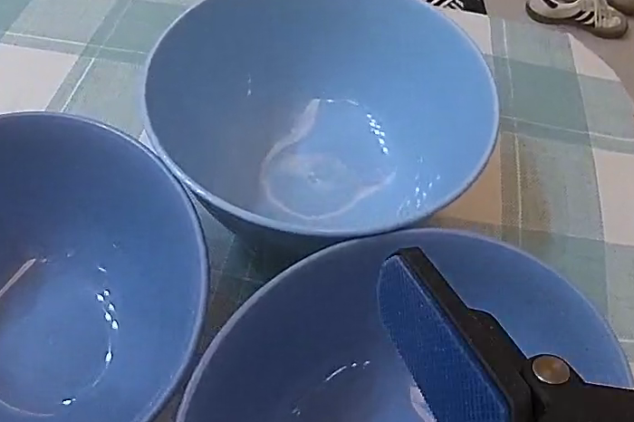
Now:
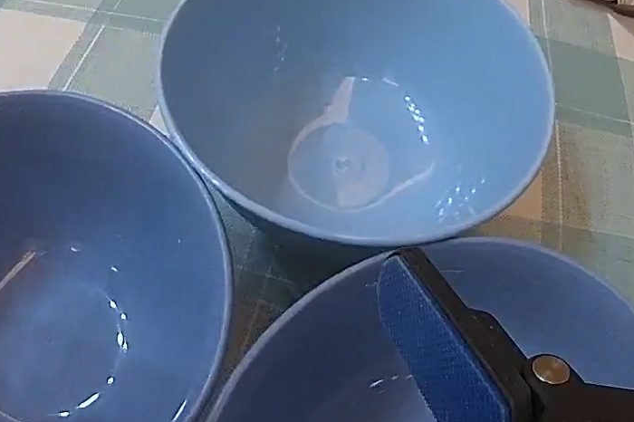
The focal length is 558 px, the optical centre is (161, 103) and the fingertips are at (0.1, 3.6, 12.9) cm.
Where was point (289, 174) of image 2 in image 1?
[263, 183]
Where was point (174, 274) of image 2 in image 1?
[158, 270]
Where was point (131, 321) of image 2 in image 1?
[121, 315]
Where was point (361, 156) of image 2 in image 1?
[330, 167]
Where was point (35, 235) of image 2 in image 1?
[34, 242]
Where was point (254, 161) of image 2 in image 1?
[232, 172]
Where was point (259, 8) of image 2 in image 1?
[237, 38]
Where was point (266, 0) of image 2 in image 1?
[244, 31]
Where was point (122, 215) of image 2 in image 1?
[113, 222]
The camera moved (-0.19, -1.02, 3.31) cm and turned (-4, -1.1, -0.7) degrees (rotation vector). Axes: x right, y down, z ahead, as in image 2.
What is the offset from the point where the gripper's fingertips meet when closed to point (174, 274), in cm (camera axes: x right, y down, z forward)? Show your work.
Match in image 1: (158, 270)
Lens distortion: small
With the camera's turn undone = (158, 270) rotated by (4, 1.1, 0.7) degrees = (167, 228)
Disparity in y = 228 - 274 = -46 px
Pixels from centre = 228 - 103 = 125 px
Depth = (focal length · move down - pixels from centre · move ahead) / disparity = (558 · (-1.02) - 125 · 3.31) / (-46) = (-569.16 - 413.75) / (-46) = -982.91 / (-46) = 21.4 cm
Right of the camera ≈ 0.5 cm
Down from the camera ≈ 6.8 cm
Offset = (right, down, depth) - fingertips = (0.5, 6.8, 21.4) - (0.1, 3.6, 12.9) = (0.4, 3.2, 8.5) cm
Between the fingers? no
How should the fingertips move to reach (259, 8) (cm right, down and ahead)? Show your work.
Match in image 1: (237, 38)
Lens distortion: too large to triangulate
Depth ≈ 28.5 cm
Right of the camera = (x - centre x) · depth / focal length = (259 - 161) · 28.5 / 558 = 5.0 cm
Down from the camera = (y - centre y) · depth / focal length = (8 - 103) · 28.5 / 558 = -4.9 cm
Offset = (right, down, depth) - fingertips = (5.0, -4.9, 28.5) - (0.1, 3.6, 12.9) = (4.9, -8.5, 15.6) cm
Between the fingers? no
